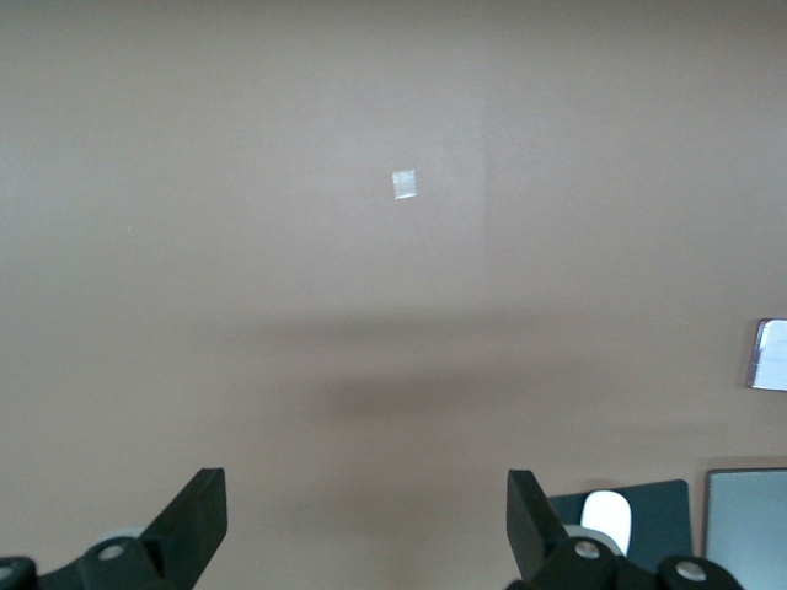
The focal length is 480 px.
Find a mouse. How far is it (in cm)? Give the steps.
Pixel: (601, 518)
Opposite edges: (586, 499), (630, 532)
Span in the image = √((630 − 586)² + (532 − 499)²) = 55 px
Actual span ≈ 6.7 cm
Depth = focal length × actual span ÷ span in the image = 480 × 6.7 ÷ 55 = 58.5 cm
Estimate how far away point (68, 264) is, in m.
0.564
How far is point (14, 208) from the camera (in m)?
0.555
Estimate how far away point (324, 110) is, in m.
0.533
